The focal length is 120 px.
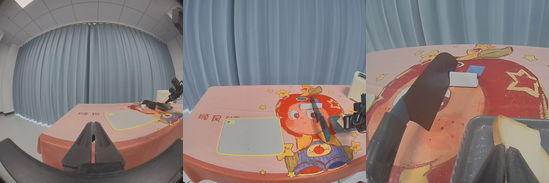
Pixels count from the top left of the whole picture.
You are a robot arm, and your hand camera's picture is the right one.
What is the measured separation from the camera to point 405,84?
296 mm

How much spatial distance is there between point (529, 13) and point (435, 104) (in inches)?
32.34

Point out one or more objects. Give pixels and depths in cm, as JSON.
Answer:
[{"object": "bread", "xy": [523, 139], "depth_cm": 9.6}]

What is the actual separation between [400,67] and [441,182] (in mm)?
342

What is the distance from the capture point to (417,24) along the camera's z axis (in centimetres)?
97.9

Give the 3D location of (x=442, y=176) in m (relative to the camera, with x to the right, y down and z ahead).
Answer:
(-0.023, 0.094, 0.126)

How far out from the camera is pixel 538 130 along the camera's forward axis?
12.8 centimetres

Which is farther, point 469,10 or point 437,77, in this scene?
point 469,10

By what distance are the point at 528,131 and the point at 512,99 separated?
91 millimetres

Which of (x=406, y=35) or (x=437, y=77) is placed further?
(x=406, y=35)

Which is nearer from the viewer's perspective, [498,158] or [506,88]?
[498,158]

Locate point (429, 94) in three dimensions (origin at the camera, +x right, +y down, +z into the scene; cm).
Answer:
(-4.0, 0.5, 18.6)

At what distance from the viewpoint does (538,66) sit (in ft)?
0.794

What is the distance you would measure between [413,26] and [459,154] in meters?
1.112

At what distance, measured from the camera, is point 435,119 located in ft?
0.633

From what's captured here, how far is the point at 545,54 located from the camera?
28.6 cm

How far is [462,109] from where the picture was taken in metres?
0.195

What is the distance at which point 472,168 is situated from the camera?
11.9cm
